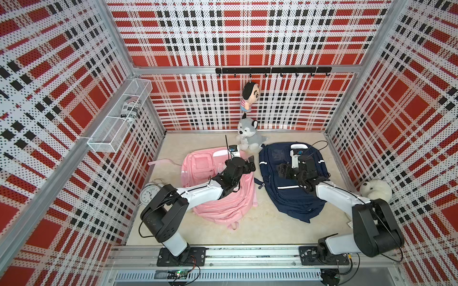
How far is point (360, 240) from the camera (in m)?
0.46
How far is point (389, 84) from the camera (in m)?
0.78
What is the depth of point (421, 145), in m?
0.64
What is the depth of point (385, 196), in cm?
73.0
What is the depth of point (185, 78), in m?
0.97
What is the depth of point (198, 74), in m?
0.96
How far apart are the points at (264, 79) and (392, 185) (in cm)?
79.8
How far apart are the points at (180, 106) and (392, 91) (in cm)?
111.0
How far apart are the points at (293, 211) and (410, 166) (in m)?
0.50
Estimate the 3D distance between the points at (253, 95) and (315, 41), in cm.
38.0
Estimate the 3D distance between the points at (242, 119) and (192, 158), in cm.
36.8
